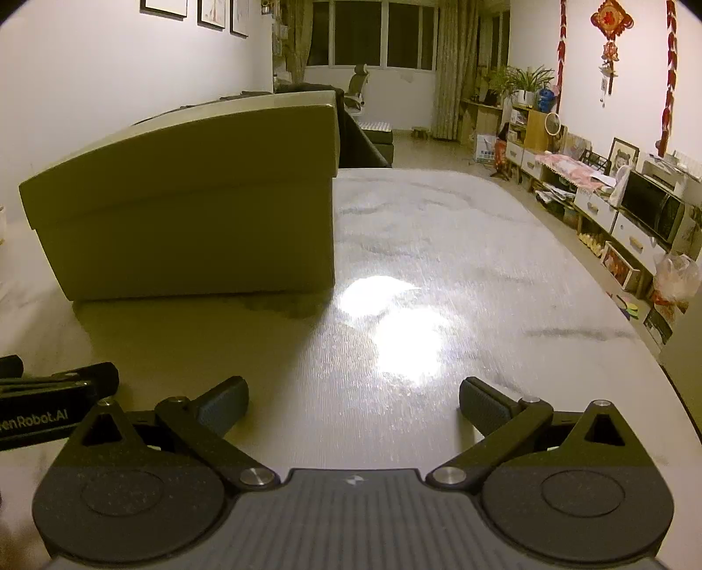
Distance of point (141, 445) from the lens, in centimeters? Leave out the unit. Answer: 5.7
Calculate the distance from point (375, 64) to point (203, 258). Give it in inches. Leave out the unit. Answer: 196.0
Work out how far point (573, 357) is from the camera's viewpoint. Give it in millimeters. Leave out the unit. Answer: 172
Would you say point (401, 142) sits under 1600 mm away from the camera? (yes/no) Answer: no
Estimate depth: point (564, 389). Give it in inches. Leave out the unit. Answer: 6.1
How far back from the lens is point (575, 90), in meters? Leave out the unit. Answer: 1.988
